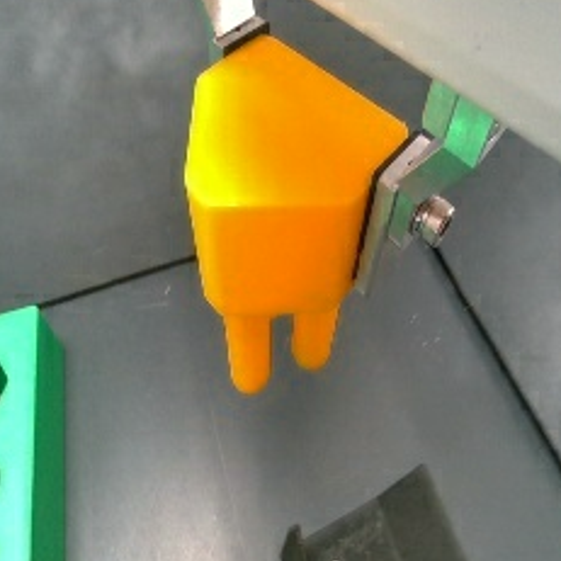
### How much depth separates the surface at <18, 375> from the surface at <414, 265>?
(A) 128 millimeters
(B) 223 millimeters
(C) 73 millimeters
(A) 128 millimeters

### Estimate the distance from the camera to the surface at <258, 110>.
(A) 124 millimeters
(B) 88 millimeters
(A) 124 millimeters

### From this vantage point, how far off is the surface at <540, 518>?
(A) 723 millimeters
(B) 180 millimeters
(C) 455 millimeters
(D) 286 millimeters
(D) 286 millimeters

